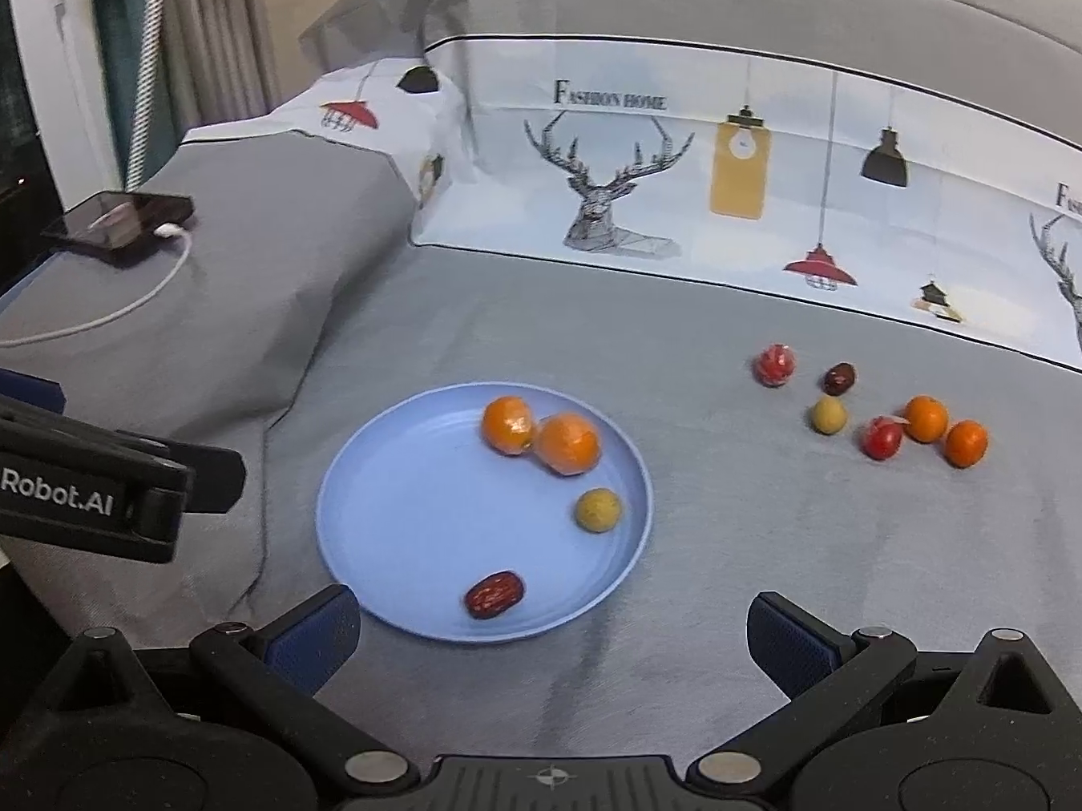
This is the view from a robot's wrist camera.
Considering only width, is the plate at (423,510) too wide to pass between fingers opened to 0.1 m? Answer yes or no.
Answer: yes
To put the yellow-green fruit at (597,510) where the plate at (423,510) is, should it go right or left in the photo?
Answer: left
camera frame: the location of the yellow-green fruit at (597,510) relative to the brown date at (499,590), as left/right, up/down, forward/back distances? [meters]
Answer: right 0.054 m / up 0.039 m / forward 0.039 m
